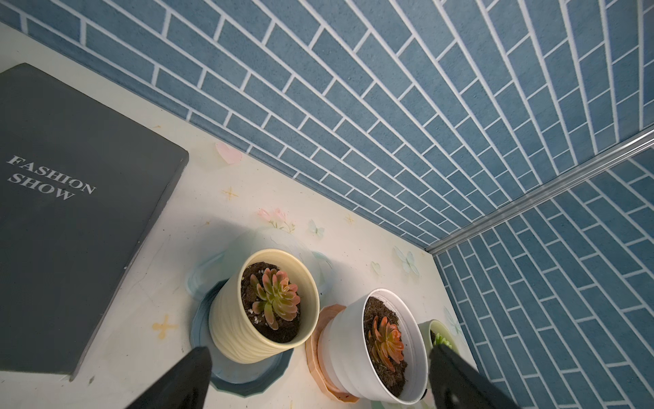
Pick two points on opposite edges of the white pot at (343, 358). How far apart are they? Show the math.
Physical span ≈ 13.9 cm
Opposite edges: (333, 383), (419, 331)
Span in the image = sqrt((419 - 333)^2 + (383 - 331)^2) = 100 px
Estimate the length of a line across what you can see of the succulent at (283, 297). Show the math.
Physical span ≈ 4.4 cm
Opposite edges: (260, 299), (299, 297)
Span in the image = sqrt((299 - 260)^2 + (299 - 297)^2) = 39 px
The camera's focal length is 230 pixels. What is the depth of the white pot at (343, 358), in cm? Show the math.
Distance from the camera = focal length * physical span / span in the image = 230 * 13.9 / 100 = 32.0 cm
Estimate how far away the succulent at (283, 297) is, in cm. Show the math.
Distance from the camera = focal length * physical span / span in the image = 230 * 4.4 / 39 = 25.9 cm
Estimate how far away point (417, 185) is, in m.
0.639
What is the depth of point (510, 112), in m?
0.489
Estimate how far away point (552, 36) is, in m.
0.386
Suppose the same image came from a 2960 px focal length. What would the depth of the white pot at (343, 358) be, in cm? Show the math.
Distance from the camera = focal length * physical span / span in the image = 2960 * 13.9 / 100 = 411.4 cm
